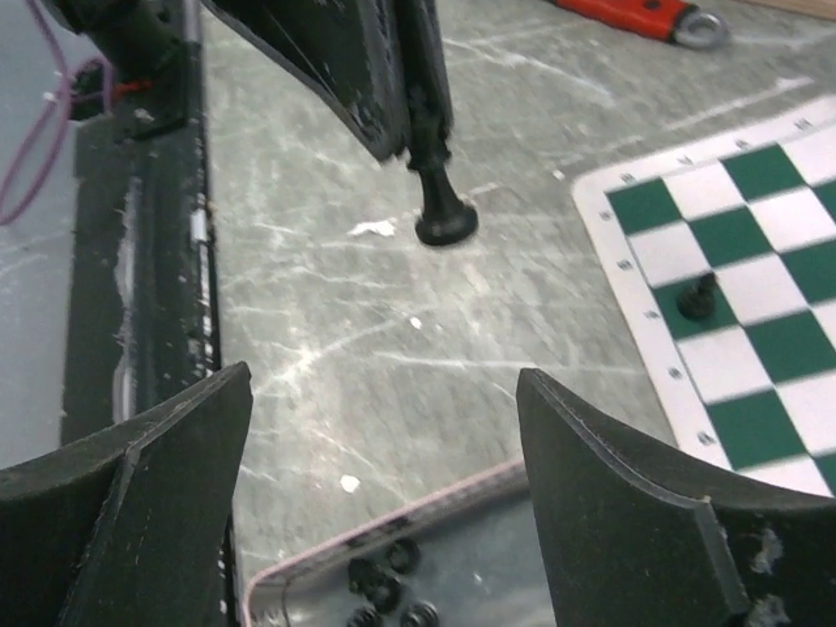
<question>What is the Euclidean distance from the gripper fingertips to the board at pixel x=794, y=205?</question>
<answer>Close to 0.316 metres.</answer>
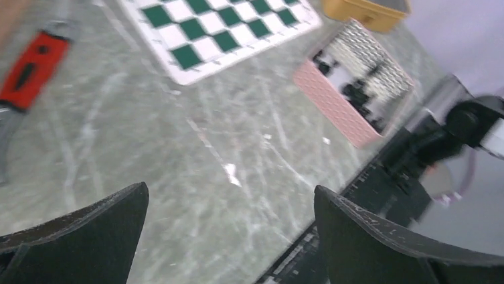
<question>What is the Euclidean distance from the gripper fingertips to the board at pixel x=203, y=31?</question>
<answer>Close to 0.362 metres.</answer>
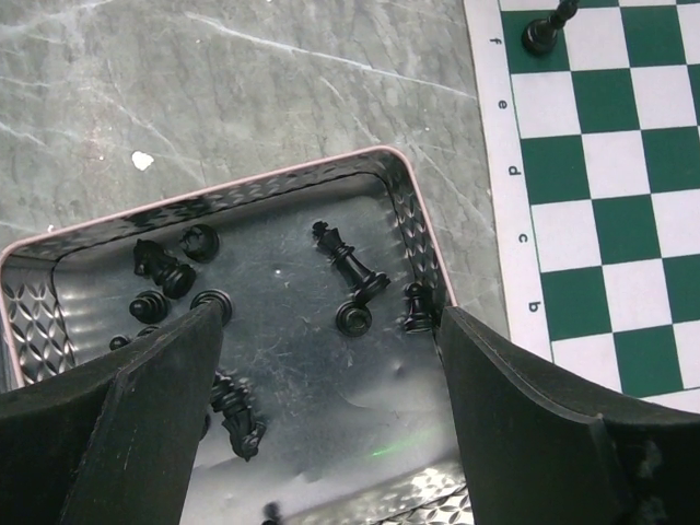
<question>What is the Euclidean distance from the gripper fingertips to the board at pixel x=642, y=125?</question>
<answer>Close to 0.234 metres.</answer>
